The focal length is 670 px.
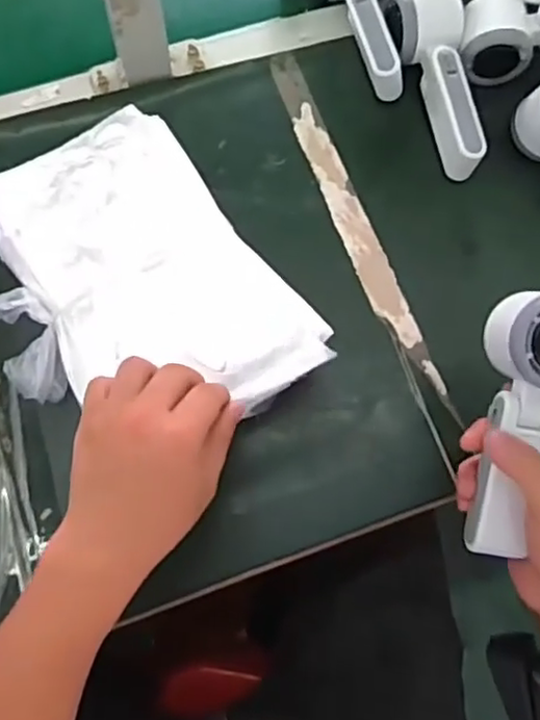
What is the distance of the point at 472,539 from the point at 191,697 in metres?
0.400

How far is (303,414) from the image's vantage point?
498 mm

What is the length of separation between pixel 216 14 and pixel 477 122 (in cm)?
28.5

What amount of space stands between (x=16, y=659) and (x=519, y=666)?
1.023 feet

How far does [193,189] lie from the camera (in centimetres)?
49.3

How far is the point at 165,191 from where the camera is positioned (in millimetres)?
484

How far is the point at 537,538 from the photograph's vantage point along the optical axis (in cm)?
40.2

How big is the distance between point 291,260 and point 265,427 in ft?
0.443

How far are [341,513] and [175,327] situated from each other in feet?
0.577

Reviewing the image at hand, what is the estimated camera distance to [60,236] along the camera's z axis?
466 millimetres

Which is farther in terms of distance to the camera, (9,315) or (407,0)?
(407,0)

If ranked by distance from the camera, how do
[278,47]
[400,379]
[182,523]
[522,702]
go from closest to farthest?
[182,523]
[522,702]
[400,379]
[278,47]

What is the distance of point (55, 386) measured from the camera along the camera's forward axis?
0.481 metres

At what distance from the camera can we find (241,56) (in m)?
0.588

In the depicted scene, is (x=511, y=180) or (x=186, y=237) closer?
(x=186, y=237)

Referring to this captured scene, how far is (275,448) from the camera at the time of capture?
494mm

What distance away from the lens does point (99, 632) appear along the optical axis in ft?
1.186

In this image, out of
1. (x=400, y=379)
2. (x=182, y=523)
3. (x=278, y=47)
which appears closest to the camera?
(x=182, y=523)

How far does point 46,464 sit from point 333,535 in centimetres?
21.0

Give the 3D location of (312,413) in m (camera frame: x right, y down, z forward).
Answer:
(0.031, 0.039, 0.499)

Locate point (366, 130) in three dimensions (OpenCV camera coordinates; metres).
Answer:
(0.084, -0.200, 0.577)

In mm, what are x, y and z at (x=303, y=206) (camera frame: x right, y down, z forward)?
(27, -127, 549)

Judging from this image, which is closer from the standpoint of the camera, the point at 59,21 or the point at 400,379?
the point at 400,379
